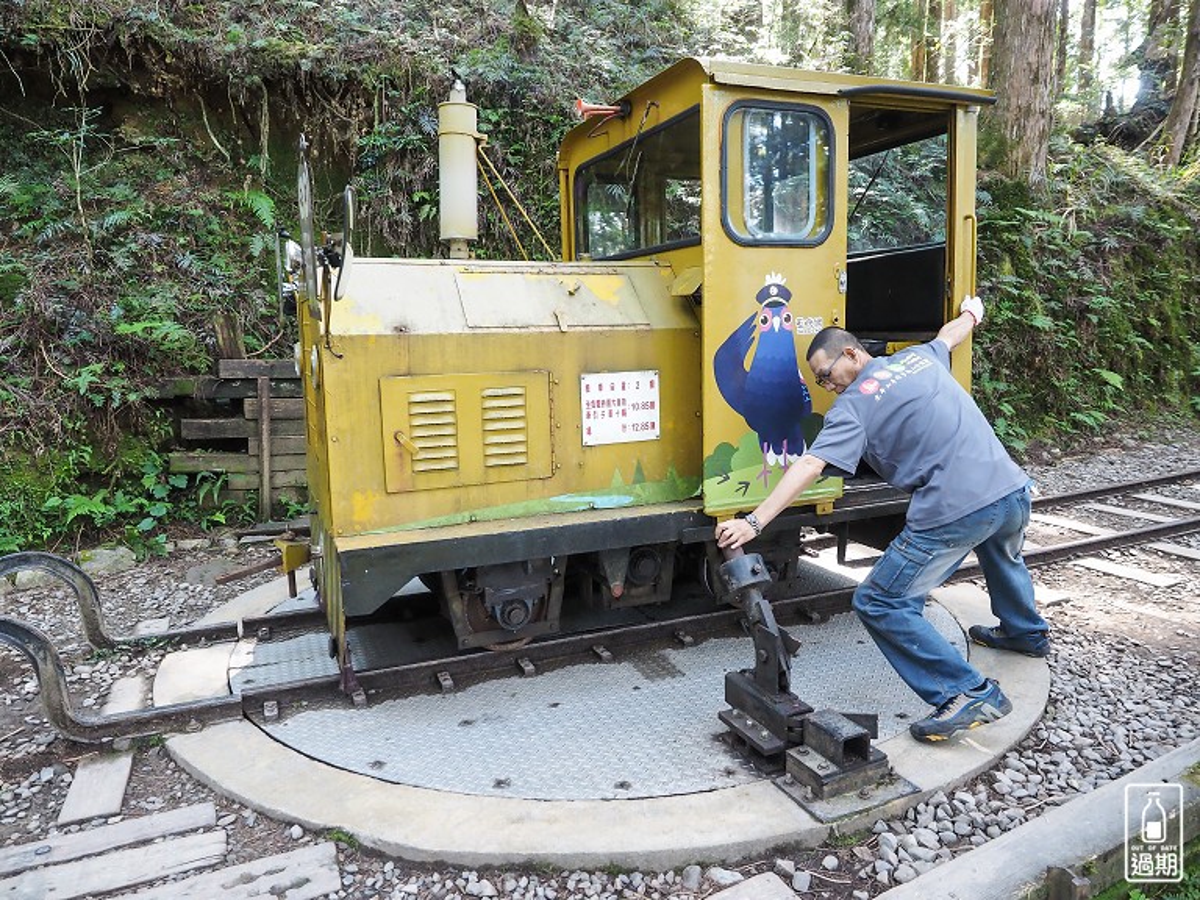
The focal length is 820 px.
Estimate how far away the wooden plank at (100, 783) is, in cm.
321.7
